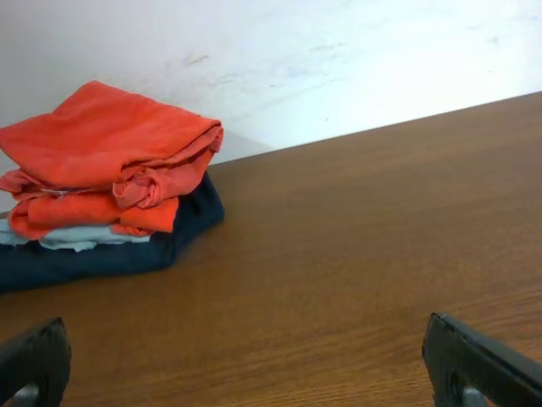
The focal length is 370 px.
Determine the axial distance between the fingertips and the garment at pixel 3,269.
Options: 41 cm | 27 cm
27 cm
Do I correct left or right to get aligned with the garment at pixel 3,269?
Options: left | right
left
